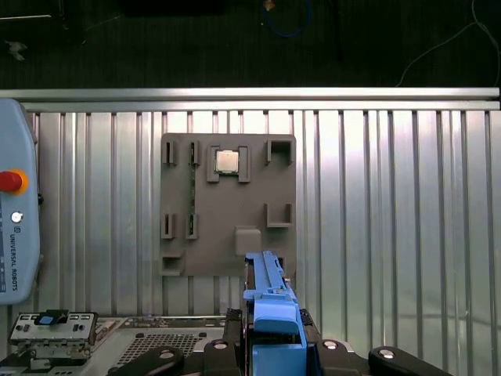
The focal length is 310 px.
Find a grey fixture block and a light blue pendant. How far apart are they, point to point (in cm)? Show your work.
Grey fixture block: pixel (228, 204), depth ≈ 47.0 cm
Light blue pendant: pixel (16, 227), depth ≈ 43.0 cm
Gap across the image ≈ 29.8 cm
Depth gap = 47.0 − 43.0 = 4.0 cm
Total distance = √(gap across the image² + depth gap²) = √(29.8² + 4.0²) = 30.1 cm
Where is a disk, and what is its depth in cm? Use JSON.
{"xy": [270, 314], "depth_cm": 12.1}
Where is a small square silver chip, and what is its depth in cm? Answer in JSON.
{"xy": [228, 160], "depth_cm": 46.0}
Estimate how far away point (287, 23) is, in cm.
129.9
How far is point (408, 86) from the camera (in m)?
1.31
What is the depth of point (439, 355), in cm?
48.2
